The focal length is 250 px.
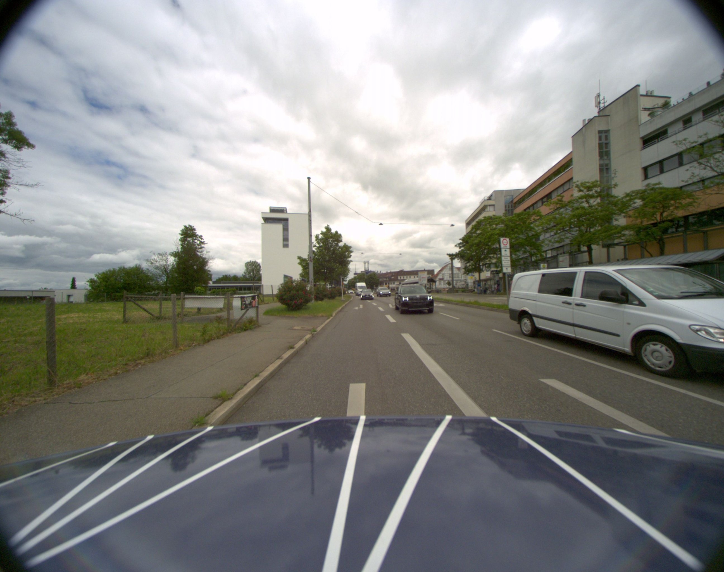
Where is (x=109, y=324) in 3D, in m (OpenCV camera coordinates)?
(-9.88, 1.40, 9.90)

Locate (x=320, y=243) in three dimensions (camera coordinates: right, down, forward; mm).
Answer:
(-4759, -5025, 28305)

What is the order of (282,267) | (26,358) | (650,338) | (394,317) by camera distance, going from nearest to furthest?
(650,338) → (26,358) → (394,317) → (282,267)

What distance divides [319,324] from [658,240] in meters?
32.1

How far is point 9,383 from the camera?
13.7ft

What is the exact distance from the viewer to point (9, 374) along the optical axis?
15.3 ft

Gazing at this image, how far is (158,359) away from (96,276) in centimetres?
4510

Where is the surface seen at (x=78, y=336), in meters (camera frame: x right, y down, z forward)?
(-8.37, 1.39, 7.46)

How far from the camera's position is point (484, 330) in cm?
912

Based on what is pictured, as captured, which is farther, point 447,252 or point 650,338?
point 447,252

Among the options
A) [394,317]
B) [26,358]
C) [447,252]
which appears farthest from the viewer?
[447,252]

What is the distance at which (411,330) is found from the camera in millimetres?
9684

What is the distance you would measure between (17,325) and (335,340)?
12.4m

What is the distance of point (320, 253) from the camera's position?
26.8 m

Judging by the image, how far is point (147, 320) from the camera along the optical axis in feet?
37.2

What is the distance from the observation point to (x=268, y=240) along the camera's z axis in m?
73.6

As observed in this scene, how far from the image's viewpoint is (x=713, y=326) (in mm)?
4111

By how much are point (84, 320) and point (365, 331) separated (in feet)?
40.4

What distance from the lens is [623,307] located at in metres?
4.74

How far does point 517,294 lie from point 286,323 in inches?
378

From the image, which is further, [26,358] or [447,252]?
[447,252]

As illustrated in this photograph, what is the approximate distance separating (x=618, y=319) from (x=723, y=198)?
3503 centimetres
